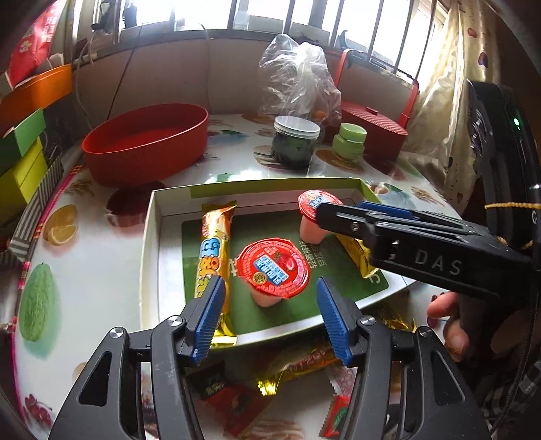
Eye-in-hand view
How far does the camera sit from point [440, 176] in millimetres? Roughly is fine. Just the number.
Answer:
534
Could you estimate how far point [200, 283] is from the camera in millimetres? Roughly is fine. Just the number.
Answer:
138
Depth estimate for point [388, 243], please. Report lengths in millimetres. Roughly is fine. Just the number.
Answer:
78
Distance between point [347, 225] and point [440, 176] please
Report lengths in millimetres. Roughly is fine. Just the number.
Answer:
717
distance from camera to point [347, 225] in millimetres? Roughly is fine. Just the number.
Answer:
120
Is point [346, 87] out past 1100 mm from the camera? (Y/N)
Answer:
N
